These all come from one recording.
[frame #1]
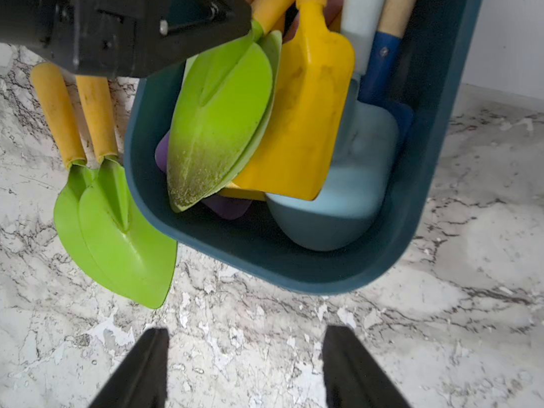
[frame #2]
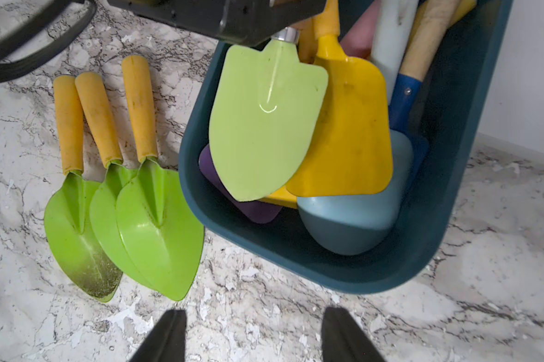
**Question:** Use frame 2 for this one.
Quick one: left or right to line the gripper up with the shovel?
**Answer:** left

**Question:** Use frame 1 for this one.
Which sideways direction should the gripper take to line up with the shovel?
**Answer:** left

